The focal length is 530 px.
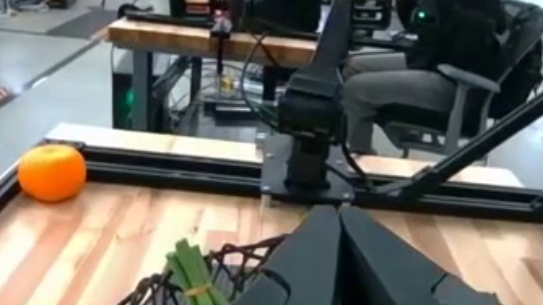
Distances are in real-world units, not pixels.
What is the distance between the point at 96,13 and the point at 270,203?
17.656ft

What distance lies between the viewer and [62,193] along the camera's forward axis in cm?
65.9

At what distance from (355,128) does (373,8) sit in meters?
1.623

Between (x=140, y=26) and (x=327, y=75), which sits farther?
(x=140, y=26)

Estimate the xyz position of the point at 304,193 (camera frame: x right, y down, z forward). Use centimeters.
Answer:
(4.5, 5.4, 69.7)

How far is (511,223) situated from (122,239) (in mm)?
514

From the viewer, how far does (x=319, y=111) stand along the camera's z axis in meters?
0.667

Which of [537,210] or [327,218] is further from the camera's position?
[537,210]

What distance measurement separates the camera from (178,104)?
267.5 cm

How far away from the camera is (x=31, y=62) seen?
3.931m

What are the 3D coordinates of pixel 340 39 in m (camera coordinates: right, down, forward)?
(0.086, -0.140, 0.647)

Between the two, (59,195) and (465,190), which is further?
(465,190)

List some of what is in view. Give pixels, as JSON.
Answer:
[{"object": "seated person", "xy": [457, 7]}]

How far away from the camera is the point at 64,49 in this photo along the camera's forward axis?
432.0 centimetres

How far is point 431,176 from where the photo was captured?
706 mm

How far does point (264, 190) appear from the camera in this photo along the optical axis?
0.696m

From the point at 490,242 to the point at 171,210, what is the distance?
0.408m

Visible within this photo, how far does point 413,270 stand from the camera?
0.074m
